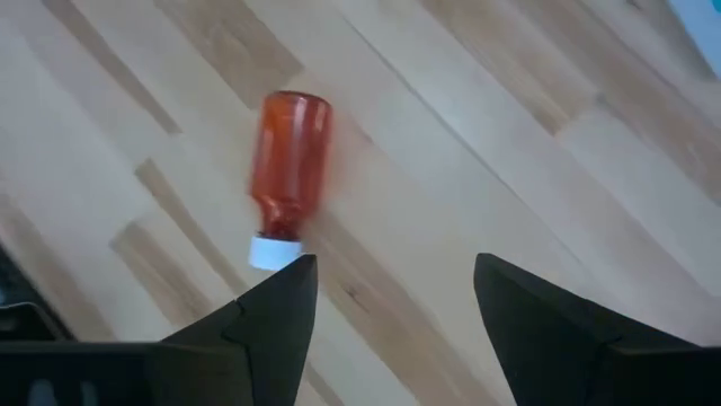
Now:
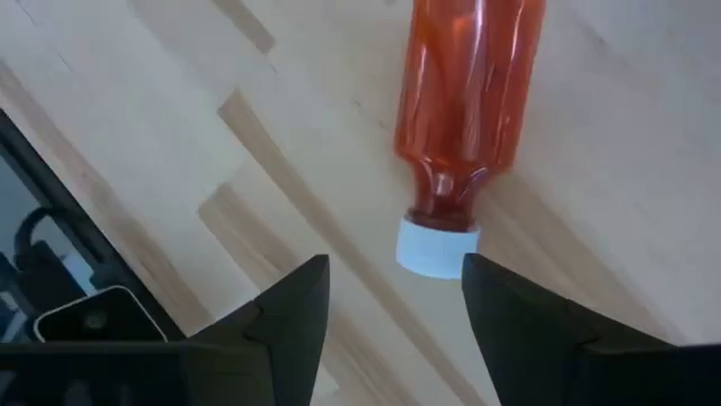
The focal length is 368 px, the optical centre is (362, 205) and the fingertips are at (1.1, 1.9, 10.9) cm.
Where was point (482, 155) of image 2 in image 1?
[300, 195]
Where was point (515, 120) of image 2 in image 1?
[319, 176]
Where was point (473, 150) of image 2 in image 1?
[294, 191]
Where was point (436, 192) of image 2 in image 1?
[272, 218]
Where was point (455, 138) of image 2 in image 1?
[284, 183]
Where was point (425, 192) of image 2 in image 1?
[266, 219]
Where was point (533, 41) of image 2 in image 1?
[330, 132]
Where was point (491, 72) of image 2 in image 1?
[305, 148]
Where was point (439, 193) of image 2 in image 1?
[274, 219]
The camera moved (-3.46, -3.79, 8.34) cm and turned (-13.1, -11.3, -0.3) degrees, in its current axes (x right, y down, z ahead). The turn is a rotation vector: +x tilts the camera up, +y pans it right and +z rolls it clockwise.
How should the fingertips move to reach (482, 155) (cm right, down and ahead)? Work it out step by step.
Match in image 1: (300, 195)
Lens distortion: small
With the camera's turn undone = (300, 195) rotated by (13.1, 11.3, 0.3) degrees = (373, 109)
Shift in x = 373 - 482 = -109 px
Pixels from centre = 373 - 362 = 11 px
Depth = (focal length · move right - pixels from centre · move ahead) / shift = (368 · (-3.46) - 11 · 8.34) / (-109) = (-1273.28 - 91.74) / (-109) = -1365.02 / (-109) = 12.5 cm
Right of the camera = (x - centre x) · depth / focal length = (482 - 362) · 12.5 / 368 = 4.1 cm
Down from the camera = (y - centre y) · depth / focal length = (155 - 205) · 12.5 / 368 = -1.7 cm
From the fingertips = (right, down, depth) - fingertips = (4.1, -1.7, 12.5) - (1.1, 1.9, 10.9) = (3.0, -3.6, 1.6) cm
Is that point where the fingertips would close? no
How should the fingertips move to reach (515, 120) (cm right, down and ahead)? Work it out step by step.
Match in image 1: (319, 176)
Lens distortion: small
With the camera's turn undone = (319, 176) rotated by (13.1, 11.3, 0.3) degrees = (392, 88)
Shift in x = 392 - 515 = -123 px
Pixels from centre = 392 - 362 = 30 px
Depth = (focal length · move right - pixels from centre · move ahead) / shift = (368 · (-3.46) - 30 · 8.34) / (-123) = (-1273.28 - 250.2) / (-123) = -1523.48 / (-123) = 12.4 cm
Right of the camera = (x - centre x) · depth / focal length = (515 - 362) · 12.4 / 368 = 5.2 cm
Down from the camera = (y - centre y) · depth / focal length = (120 - 205) · 12.4 / 368 = -2.9 cm
From the fingertips = (right, down, depth) - fingertips = (5.2, -2.9, 12.4) - (1.1, 1.9, 10.9) = (4.1, -4.8, 1.5) cm
Is that point where the fingertips would close? no
